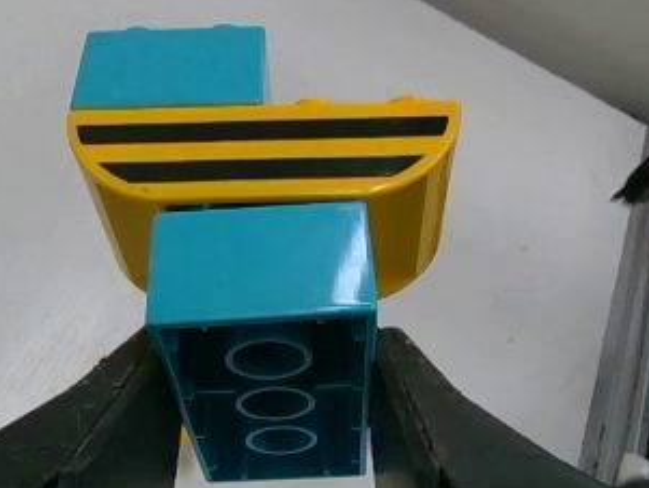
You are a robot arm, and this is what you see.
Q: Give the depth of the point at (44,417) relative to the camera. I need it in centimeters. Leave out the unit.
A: 10
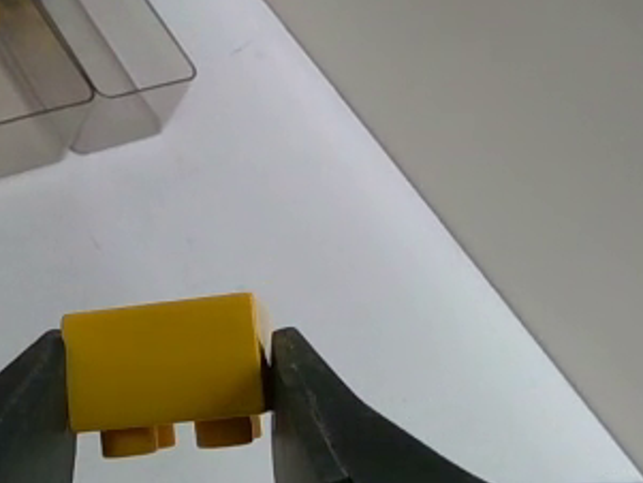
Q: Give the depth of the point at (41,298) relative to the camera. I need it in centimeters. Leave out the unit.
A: 47
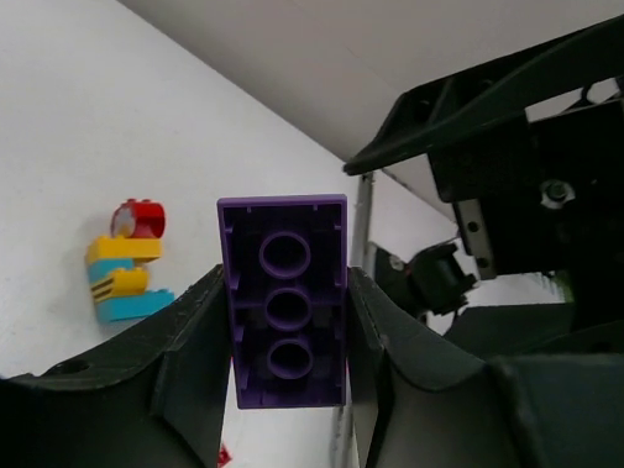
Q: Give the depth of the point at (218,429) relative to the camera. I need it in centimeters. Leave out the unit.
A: 12
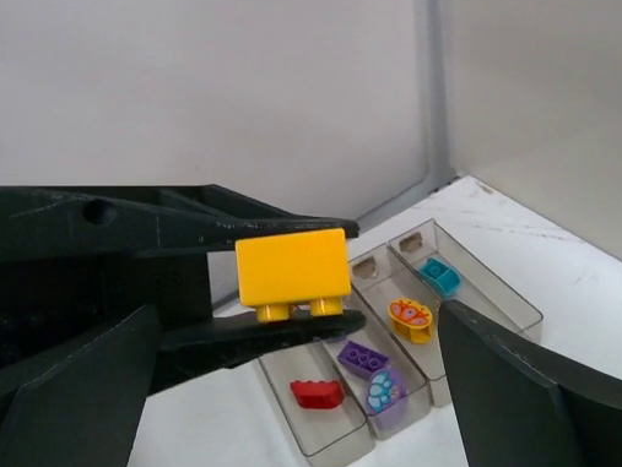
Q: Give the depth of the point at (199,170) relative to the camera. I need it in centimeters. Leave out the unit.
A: 74
